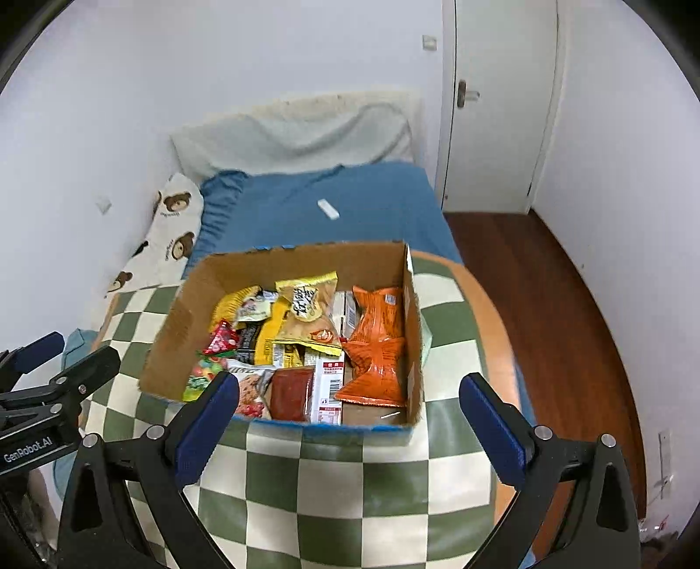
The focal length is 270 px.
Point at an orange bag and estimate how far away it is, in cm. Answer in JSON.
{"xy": [375, 386], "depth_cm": 28.4}
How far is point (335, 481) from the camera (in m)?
0.254
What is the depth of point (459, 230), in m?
1.658
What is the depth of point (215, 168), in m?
1.339
